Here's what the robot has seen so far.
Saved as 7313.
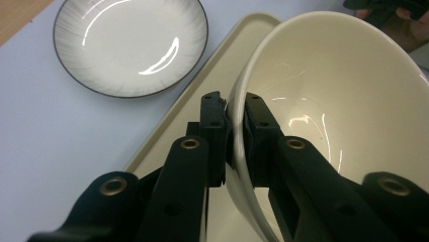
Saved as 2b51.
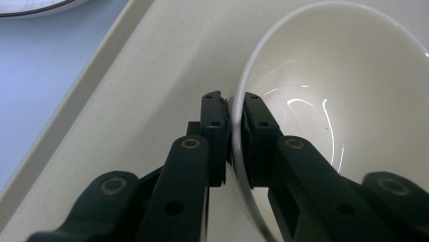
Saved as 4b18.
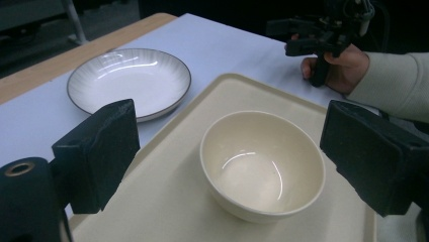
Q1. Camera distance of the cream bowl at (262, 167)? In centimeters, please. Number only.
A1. 27.5

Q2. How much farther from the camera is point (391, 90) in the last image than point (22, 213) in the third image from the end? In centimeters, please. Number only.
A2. 12.4

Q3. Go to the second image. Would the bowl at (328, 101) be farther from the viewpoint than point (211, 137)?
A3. Yep.

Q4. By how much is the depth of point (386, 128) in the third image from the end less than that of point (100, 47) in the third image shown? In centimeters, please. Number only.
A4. 37.5

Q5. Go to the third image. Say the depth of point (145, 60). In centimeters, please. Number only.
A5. 40.0

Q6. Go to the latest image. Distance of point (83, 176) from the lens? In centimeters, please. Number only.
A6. 6.2

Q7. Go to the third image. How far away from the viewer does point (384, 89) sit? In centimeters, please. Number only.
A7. 35.6

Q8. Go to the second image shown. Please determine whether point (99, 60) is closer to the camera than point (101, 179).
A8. Nope.

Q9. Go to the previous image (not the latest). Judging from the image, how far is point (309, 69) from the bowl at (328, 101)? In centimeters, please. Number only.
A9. 2.6

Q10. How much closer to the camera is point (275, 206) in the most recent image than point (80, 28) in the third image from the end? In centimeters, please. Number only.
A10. 3.9

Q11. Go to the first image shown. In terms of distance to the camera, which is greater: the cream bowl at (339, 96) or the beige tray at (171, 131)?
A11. beige tray

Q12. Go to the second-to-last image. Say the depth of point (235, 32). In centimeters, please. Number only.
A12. 15.5

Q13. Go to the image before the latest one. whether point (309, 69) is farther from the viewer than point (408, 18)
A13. Nope.

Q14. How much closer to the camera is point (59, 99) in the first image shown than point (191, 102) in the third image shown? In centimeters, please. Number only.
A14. 6.9

